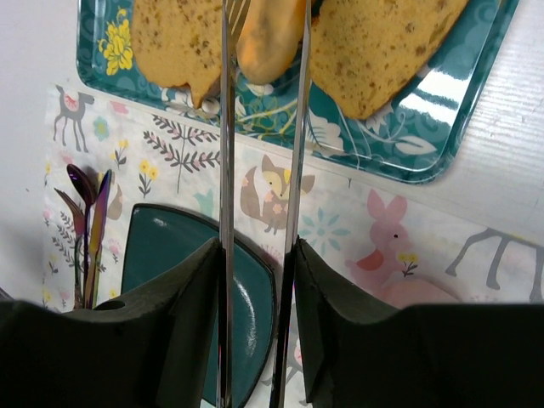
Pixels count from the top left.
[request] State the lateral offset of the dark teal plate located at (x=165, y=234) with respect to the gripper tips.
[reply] My estimate is 0.098 m to the left.
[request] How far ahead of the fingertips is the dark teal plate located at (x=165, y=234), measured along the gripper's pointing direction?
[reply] 0.102 m more.
